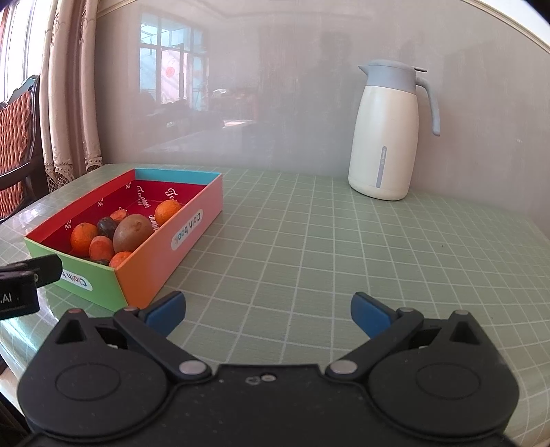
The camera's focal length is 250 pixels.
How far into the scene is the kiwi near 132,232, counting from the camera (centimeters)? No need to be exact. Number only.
23
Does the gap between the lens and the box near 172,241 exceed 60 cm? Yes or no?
No.
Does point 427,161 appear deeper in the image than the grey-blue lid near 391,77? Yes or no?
Yes.
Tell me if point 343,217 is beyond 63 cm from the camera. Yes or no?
No.
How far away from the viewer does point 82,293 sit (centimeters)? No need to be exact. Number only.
20
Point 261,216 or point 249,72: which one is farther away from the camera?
point 249,72
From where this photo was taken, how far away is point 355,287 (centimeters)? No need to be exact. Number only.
25
